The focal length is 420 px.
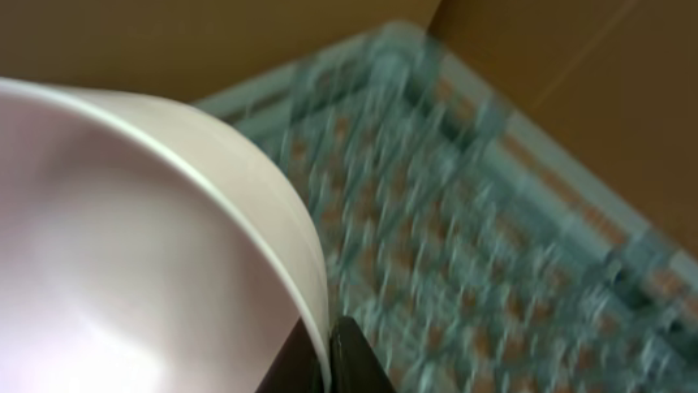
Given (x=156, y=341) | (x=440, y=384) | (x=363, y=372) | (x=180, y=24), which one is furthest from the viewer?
(x=440, y=384)

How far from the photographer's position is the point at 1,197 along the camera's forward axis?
102 mm

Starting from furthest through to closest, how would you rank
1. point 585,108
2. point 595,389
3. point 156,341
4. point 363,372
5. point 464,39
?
point 464,39, point 585,108, point 595,389, point 156,341, point 363,372

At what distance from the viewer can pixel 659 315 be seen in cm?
41.7

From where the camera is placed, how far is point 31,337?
11.7 cm

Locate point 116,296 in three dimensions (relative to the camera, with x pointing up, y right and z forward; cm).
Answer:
(-3.1, -7.2, 12.7)

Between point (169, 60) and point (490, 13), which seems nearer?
point (169, 60)

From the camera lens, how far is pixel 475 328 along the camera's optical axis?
15.31 inches

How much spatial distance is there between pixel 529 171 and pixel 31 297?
16.95 inches

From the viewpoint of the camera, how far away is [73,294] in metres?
0.12

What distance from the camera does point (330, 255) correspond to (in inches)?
15.29

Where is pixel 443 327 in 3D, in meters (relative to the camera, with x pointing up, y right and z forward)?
(-0.115, 0.083, 0.380)

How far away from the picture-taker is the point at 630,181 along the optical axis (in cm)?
54.2

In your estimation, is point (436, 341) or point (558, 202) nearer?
point (436, 341)

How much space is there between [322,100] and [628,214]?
1.044 ft

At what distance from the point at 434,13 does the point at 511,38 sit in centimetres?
10.5

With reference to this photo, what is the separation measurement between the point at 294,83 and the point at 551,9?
331 millimetres

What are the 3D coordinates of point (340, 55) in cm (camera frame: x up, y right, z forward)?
(14.6, -0.9, 43.2)

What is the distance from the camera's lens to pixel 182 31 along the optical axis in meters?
0.32

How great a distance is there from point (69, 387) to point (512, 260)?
395 millimetres

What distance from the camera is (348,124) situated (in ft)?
1.55

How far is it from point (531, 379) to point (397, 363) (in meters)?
0.12

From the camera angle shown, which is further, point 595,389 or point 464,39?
point 464,39
